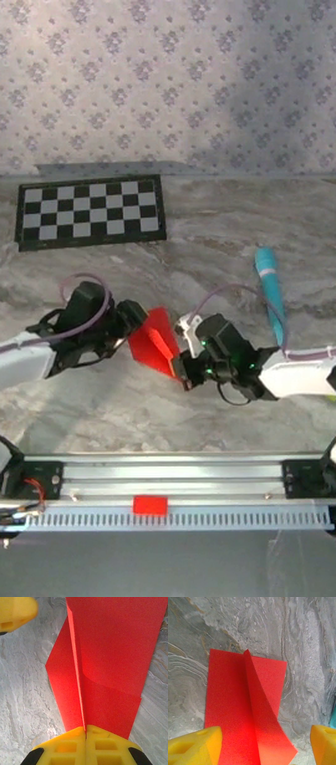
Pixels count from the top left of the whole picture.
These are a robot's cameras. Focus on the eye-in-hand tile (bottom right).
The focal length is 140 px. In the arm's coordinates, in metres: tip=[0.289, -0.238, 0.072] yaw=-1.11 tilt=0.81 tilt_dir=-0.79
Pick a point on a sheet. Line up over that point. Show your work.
Sheet: at (230, 702)
Spot straight below the gripper: (224, 709)
Error right in the picture ≈ 0.005 m
Error up in the picture ≈ 0.006 m
Picture right, in the arm's axes = (cos(yaw), sin(yaw)) = (cos(-1.11), sin(-1.11)) = (0.445, -0.896)
Picture up, in the arm's axes = (-sin(yaw), cos(yaw)) = (0.896, 0.445)
Move = error right × picture right + error up × picture up = 0.005 × (0.445, -0.896) + 0.006 × (0.896, 0.445) = (0.008, -0.002) m
New position = tip + move = (0.289, -0.238) + (0.008, -0.002) = (0.297, -0.240) m
Distance to move = √(0.008² + (-0.002)²) = 0.008 m
Already lined up (within 0.02 m)? 0.008 < 0.02, so yes
